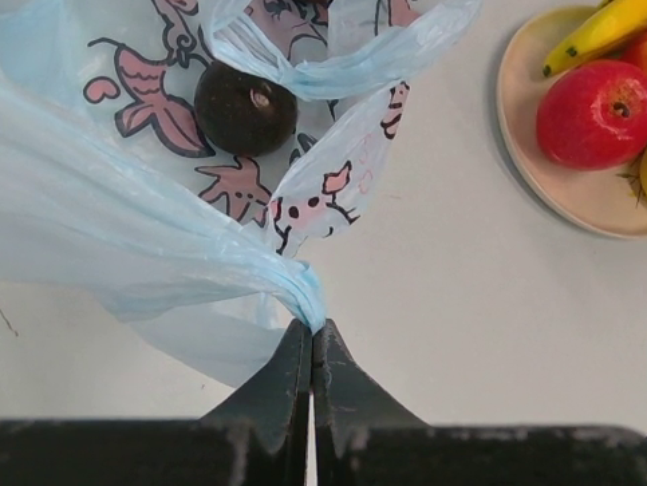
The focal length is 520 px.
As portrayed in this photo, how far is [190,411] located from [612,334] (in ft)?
1.043

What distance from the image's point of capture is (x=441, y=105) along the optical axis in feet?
1.384

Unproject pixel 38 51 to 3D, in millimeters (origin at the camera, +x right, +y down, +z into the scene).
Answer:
(-192, -129, 357)

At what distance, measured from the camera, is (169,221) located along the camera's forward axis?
167mm

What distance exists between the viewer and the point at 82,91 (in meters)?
0.360

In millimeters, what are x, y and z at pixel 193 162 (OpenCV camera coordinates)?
(-88, -55, 361)

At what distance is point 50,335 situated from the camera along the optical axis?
317 millimetres

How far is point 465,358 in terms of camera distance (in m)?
0.373

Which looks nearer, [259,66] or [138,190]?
[138,190]

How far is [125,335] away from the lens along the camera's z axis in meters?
0.327

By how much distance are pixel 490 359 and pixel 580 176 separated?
17.0 centimetres

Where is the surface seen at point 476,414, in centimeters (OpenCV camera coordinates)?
(10.7, 11.9, 36.3)

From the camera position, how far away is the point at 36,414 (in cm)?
30.4

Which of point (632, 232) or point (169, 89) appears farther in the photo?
point (632, 232)

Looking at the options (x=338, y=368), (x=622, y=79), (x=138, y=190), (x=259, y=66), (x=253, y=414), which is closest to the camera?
(x=253, y=414)

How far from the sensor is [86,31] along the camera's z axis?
36.9cm

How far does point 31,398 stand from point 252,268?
0.756 ft

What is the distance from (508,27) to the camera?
17.91 inches

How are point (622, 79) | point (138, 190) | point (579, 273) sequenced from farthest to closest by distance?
point (579, 273) > point (622, 79) > point (138, 190)

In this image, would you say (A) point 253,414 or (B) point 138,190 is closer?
(A) point 253,414

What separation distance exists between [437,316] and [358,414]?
0.998ft

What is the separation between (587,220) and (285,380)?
388 mm

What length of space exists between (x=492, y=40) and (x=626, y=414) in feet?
1.036
